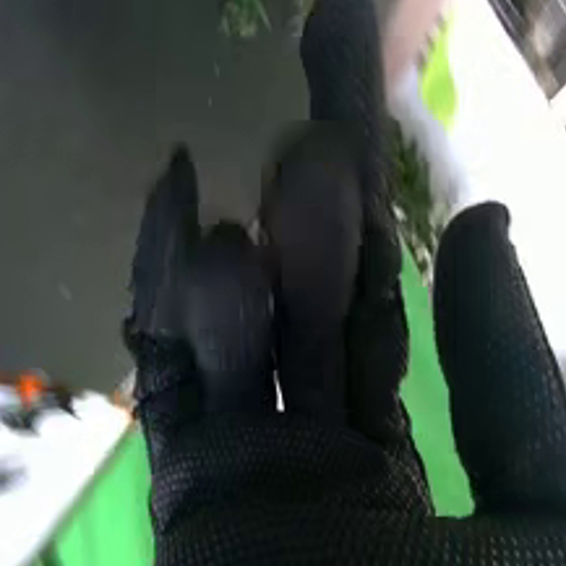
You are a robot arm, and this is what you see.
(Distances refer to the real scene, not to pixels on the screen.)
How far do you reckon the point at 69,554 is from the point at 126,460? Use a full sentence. The estimated distance from the point at 126,460 to the point at 69,554 is 0.9 ft.
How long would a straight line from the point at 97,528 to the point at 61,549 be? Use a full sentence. The straight-line distance between the point at 97,528 and the point at 61,549 is 0.4 ft.
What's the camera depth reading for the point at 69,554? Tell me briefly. The depth of the point at 69,554 is 3.9 ft.
